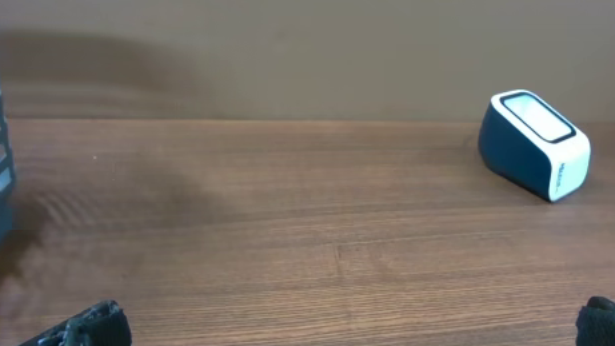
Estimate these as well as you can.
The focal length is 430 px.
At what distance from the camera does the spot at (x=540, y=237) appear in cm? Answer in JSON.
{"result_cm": 40.4}
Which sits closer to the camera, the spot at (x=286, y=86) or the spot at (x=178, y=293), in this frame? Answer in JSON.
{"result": "spot at (x=178, y=293)"}
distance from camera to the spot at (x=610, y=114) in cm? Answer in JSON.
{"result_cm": 66.0}
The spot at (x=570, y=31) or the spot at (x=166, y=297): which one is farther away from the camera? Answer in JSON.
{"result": "spot at (x=570, y=31)"}
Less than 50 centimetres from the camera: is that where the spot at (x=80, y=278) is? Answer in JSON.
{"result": true}
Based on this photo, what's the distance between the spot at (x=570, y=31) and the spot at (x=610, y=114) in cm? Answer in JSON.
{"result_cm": 17.7}
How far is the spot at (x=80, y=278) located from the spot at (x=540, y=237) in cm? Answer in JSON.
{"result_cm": 40.6}
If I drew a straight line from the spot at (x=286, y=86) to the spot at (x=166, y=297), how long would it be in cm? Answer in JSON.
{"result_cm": 35.6}
